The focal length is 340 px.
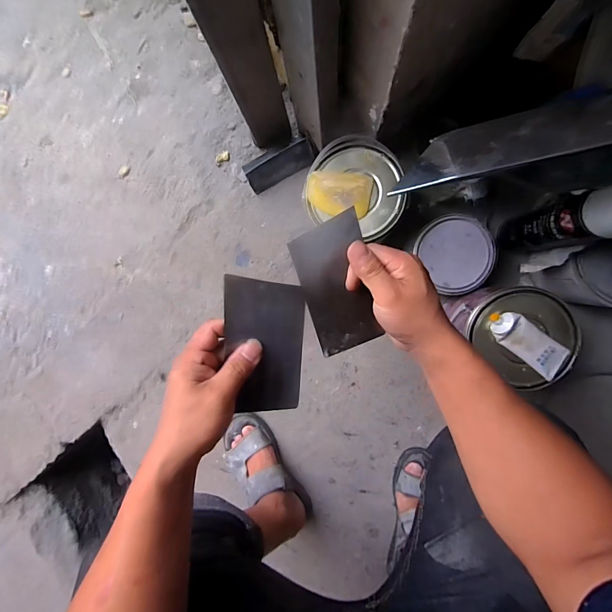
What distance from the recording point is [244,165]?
0.69 m

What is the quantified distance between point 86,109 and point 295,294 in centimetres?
90.4

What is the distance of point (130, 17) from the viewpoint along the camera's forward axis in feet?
2.79

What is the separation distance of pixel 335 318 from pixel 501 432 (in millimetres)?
172

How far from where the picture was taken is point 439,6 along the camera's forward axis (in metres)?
0.34

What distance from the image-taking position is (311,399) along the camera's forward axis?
0.72 meters

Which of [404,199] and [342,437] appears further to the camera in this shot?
[342,437]

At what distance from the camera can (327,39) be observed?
389mm

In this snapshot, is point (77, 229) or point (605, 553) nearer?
point (605, 553)

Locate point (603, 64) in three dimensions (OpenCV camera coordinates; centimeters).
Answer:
(36.4, -29.7, 42.5)

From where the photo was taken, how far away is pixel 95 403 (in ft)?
2.46

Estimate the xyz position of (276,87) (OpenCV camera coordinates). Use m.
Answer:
(-0.048, -0.356, 0.540)

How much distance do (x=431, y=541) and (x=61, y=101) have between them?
1.22 m

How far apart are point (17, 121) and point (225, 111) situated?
0.66 metres

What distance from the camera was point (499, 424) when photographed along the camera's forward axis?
0.29 metres

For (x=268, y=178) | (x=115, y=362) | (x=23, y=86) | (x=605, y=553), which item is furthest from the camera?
(x=23, y=86)

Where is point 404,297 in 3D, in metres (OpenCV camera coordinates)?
(0.085, -0.008, 0.296)

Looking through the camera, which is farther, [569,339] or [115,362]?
[115,362]

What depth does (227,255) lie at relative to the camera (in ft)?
2.31

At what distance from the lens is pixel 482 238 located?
0.58 meters

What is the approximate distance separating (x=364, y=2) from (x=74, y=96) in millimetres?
855

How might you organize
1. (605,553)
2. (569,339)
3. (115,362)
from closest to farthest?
(605,553) → (569,339) → (115,362)

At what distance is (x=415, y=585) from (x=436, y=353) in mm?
288
